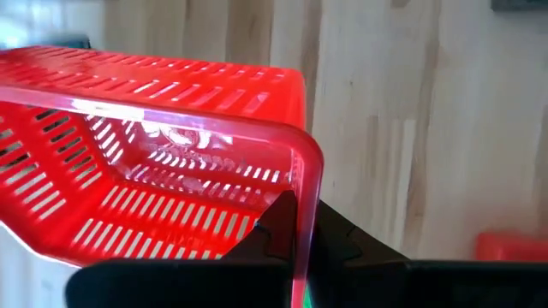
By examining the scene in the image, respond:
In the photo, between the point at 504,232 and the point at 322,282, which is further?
the point at 504,232

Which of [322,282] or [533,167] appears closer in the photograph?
[322,282]

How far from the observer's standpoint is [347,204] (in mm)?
259

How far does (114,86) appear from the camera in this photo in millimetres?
83

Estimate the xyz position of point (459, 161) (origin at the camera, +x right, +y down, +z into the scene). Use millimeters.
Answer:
(160, 4, 240)

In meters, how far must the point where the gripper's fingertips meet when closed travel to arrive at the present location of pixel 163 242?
0.08

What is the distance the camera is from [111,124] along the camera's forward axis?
0.15 meters

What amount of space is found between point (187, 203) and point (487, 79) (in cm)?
25.7

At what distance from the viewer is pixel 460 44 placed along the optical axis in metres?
0.23

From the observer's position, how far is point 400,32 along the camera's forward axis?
9.47 inches

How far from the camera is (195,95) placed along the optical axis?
8.1cm

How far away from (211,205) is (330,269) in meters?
0.10

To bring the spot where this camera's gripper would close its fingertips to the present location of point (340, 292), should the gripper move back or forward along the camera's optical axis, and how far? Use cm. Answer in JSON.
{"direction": "back", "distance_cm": 4.9}

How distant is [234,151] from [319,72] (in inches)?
5.75

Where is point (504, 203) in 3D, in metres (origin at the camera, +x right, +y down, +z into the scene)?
(0.197, 0.040, 0.236)

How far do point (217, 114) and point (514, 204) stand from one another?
0.28m

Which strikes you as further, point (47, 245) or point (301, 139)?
point (47, 245)

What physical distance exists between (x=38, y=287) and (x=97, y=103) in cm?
38.9

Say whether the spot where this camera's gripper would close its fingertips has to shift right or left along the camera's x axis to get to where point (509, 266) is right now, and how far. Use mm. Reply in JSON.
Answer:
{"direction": "right", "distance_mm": 20}

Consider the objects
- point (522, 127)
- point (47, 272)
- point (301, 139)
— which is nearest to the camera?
point (301, 139)

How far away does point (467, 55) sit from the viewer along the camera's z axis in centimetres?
23.2

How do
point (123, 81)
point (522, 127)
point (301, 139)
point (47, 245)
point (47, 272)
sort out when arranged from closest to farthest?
point (301, 139) < point (123, 81) < point (47, 245) < point (522, 127) < point (47, 272)

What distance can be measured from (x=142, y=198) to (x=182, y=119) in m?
0.11

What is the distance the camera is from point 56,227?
138 millimetres

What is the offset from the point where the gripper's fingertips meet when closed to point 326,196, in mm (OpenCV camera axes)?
(38, 19, 152)

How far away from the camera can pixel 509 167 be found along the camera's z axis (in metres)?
0.23

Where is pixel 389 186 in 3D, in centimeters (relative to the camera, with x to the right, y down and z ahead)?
(10.3, 2.7, 25.1)
